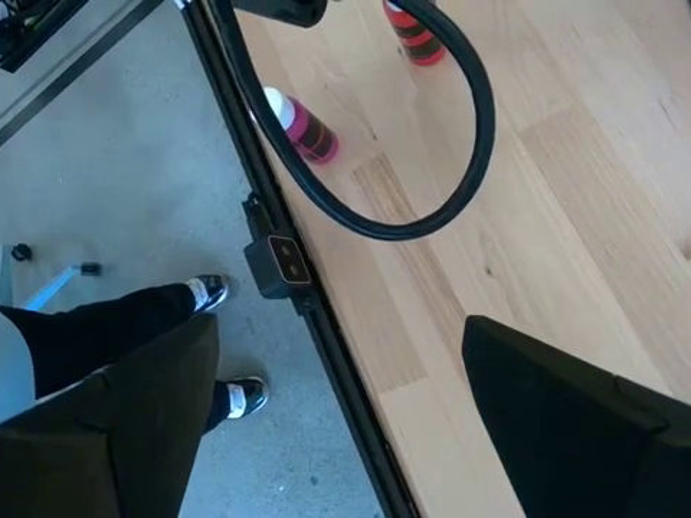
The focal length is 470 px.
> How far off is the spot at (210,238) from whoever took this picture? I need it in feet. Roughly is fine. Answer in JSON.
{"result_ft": 5}
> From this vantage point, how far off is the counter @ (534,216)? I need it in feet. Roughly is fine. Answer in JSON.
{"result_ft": 1}
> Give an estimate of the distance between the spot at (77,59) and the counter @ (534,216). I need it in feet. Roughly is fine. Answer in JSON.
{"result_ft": 6}
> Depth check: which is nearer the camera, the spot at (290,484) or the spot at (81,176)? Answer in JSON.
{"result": "spot at (290,484)"}
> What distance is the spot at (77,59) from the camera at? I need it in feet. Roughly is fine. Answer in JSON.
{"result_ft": 6}
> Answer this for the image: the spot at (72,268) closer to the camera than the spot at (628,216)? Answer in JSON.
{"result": false}
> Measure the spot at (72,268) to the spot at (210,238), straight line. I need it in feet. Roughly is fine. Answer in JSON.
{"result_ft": 2}
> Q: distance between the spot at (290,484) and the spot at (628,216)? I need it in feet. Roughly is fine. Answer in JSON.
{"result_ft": 4}
